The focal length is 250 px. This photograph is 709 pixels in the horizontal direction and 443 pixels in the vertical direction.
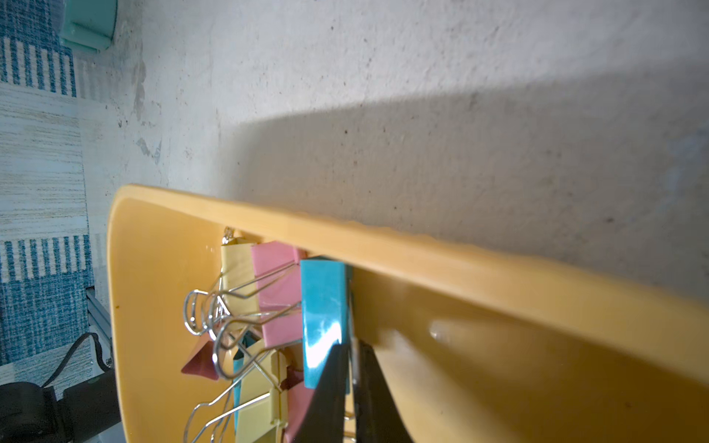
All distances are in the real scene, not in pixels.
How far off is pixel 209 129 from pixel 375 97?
14.5 cm

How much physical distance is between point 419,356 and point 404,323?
13 millimetres

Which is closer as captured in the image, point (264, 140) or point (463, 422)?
point (463, 422)

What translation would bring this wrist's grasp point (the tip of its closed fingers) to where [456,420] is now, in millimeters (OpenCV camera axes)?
(41, 23, 3)

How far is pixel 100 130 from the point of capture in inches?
14.60

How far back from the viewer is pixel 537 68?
0.252 ft

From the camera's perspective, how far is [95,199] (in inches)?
16.77

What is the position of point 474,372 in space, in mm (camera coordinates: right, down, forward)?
(46, 53, 93)

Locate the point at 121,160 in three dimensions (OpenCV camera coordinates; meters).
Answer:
(-0.301, -0.072, 0.327)

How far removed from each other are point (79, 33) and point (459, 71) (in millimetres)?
431

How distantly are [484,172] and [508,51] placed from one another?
0.036 m

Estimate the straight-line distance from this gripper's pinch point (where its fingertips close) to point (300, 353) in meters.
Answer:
0.056

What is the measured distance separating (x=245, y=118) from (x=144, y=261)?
0.334ft

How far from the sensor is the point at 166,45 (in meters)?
0.223

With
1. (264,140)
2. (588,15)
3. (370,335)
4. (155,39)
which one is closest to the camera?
(588,15)

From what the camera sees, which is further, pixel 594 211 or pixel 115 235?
pixel 115 235

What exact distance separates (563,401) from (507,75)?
9.9 cm

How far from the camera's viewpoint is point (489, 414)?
0.300ft

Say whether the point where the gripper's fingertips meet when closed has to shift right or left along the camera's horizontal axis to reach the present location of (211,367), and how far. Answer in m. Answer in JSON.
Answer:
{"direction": "left", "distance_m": 0.077}

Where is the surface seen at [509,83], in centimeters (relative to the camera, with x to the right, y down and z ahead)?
(5.2, -4.1, 8.1)

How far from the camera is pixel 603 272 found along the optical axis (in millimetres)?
72

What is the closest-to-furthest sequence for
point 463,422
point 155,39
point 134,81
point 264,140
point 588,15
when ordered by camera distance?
1. point 588,15
2. point 463,422
3. point 264,140
4. point 155,39
5. point 134,81

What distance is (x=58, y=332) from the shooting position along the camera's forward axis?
0.505m

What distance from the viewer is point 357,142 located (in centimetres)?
11.6

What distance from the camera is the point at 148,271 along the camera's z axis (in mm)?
151

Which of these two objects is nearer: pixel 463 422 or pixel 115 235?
pixel 463 422

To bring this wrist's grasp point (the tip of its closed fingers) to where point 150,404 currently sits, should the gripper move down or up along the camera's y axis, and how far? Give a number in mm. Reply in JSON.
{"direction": "down", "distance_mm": 57}
